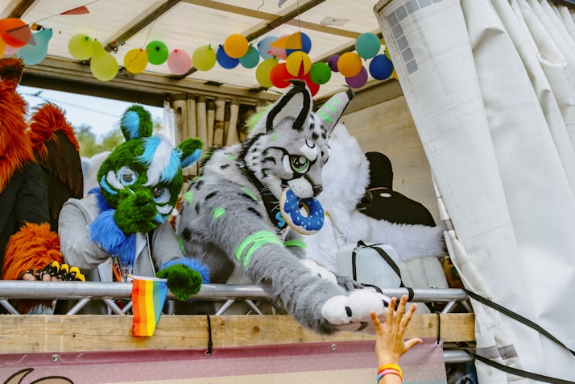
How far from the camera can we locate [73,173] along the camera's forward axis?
124 inches

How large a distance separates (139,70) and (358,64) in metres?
1.38

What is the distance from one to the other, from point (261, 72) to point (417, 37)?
1.69m

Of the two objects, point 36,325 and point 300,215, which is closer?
point 36,325

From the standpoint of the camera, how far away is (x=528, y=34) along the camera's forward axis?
2985 mm

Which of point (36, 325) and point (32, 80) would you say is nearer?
point (36, 325)

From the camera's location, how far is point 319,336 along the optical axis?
226cm

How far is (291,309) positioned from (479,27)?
1.52 m

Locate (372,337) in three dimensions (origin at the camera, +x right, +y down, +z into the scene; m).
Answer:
(0.29, 0.50, 2.37)

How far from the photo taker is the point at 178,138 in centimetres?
490

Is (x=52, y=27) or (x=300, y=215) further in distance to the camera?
(x=52, y=27)

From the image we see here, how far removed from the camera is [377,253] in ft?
9.14

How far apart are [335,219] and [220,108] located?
2028mm

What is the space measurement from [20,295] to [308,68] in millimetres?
2772

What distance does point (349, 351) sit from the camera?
2336mm

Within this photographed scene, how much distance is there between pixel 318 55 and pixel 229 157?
248 centimetres

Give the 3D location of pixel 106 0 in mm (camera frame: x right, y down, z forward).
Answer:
(-1014, -1072, 3837)

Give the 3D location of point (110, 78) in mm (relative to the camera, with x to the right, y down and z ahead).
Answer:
(-1099, -703, 4251)

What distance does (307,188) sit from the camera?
2320mm

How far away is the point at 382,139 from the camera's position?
3.81m

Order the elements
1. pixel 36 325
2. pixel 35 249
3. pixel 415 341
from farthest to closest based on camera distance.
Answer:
pixel 35 249
pixel 36 325
pixel 415 341

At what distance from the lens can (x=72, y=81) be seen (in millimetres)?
4599

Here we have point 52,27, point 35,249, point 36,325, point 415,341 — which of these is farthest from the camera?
point 52,27
